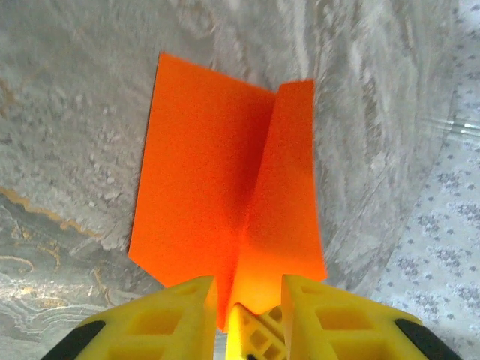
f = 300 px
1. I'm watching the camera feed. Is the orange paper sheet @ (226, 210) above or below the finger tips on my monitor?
Above
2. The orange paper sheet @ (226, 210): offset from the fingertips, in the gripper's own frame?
Left 1.4 centimeters / down 2.8 centimeters / forward 9.5 centimeters
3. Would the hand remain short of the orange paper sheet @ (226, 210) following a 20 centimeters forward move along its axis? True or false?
False
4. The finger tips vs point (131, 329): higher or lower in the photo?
Higher
